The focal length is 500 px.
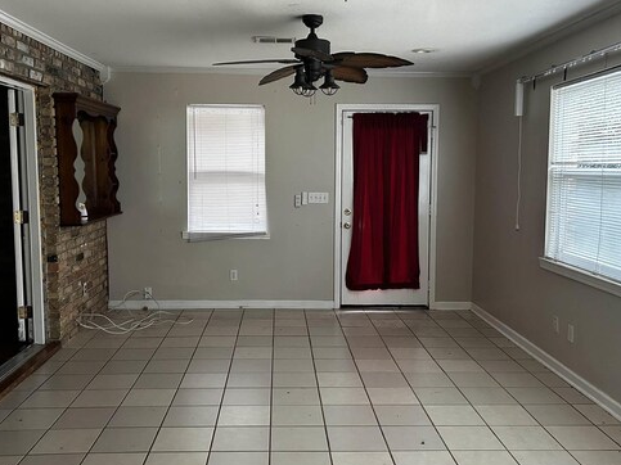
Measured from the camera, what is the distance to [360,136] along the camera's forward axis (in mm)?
5125

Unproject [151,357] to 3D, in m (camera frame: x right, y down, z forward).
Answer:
(-1.25, 0.98, 3.92)

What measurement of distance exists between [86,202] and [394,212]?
2975mm

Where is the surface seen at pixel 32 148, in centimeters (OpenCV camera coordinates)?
(-216, -66, 381)

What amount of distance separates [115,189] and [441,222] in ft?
11.1

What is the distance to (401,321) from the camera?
497 cm

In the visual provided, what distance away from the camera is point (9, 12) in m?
3.11

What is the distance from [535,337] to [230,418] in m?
2.51

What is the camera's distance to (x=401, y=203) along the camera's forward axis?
5.21 meters

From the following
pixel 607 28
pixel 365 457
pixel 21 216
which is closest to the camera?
pixel 365 457

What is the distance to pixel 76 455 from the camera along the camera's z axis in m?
2.58

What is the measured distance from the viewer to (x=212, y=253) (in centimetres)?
517

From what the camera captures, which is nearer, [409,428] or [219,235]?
[409,428]

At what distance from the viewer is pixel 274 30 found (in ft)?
11.6

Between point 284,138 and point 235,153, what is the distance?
1.73 ft

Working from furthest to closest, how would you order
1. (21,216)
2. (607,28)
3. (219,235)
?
(219,235), (21,216), (607,28)

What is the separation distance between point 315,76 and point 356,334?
2.43 m

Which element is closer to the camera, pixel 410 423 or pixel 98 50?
pixel 410 423

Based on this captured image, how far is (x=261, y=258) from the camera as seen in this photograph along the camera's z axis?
5206mm

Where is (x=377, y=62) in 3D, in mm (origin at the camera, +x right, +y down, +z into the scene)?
(387, -990, 2865)

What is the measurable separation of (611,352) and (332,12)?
2721 millimetres

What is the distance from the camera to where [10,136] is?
375 cm

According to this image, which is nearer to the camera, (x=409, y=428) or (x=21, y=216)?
(x=409, y=428)
